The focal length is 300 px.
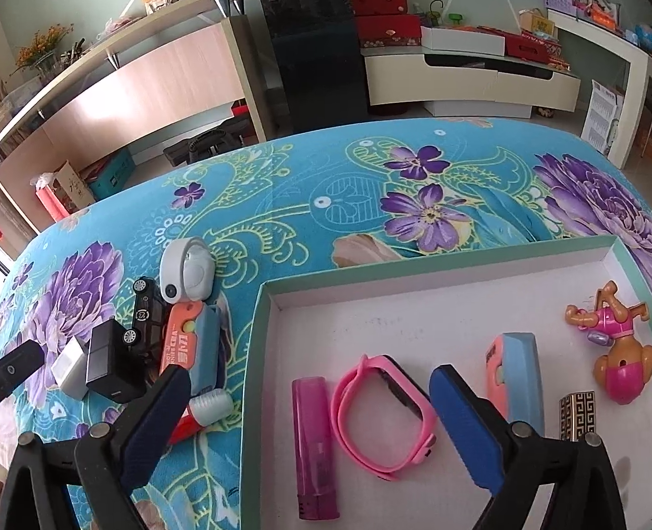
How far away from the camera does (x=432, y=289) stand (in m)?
0.189

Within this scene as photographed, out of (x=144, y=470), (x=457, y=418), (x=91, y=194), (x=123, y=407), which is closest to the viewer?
(x=144, y=470)

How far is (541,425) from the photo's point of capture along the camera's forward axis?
0.089m

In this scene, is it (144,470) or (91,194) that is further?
(91,194)

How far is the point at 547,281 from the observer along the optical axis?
0.175m

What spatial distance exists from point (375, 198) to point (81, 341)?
29.3 centimetres

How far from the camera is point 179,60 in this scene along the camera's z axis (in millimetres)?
938

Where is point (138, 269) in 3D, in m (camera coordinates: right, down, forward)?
(-0.182, 0.002, 0.247)

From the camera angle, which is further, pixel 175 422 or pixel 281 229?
pixel 281 229

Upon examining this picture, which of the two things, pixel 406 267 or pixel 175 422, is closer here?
pixel 175 422

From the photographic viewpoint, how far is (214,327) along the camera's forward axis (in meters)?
0.189

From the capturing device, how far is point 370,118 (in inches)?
49.17

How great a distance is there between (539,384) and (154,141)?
1839 millimetres

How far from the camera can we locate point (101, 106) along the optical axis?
973 millimetres

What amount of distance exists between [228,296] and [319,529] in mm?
173

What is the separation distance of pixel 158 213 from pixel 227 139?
2.601ft

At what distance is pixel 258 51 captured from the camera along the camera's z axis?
3.543 feet

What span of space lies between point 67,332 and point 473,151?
47.4cm

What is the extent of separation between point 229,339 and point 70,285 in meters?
0.251

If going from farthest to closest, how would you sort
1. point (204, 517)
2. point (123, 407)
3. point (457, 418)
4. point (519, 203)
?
point (519, 203)
point (123, 407)
point (204, 517)
point (457, 418)

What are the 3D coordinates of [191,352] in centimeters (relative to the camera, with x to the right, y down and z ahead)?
(-8.7, 5.6, 17.1)

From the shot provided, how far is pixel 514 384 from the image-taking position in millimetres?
106

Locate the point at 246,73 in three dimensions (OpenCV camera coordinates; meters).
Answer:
(-0.223, -0.569, 0.718)
